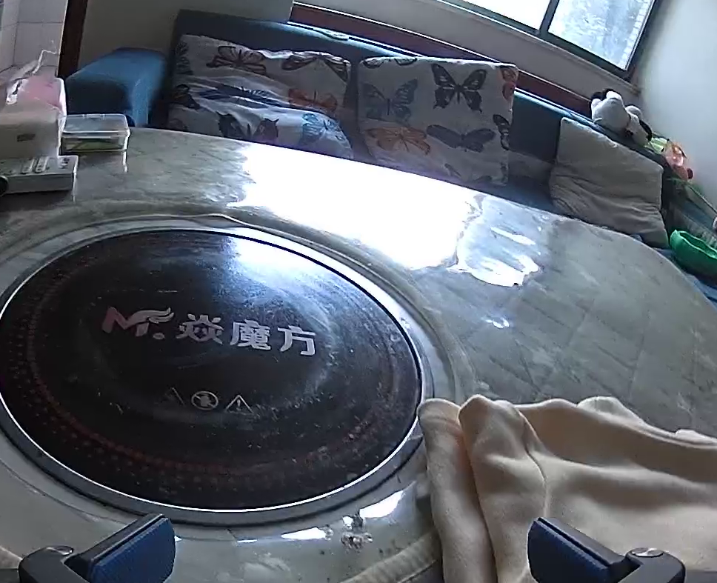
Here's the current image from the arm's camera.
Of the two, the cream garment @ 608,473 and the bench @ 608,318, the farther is the bench.
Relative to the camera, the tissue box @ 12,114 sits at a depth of 356 mm.
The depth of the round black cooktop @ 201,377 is 249 mm.
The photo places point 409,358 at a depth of 309 mm.
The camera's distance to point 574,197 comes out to 2101 mm.
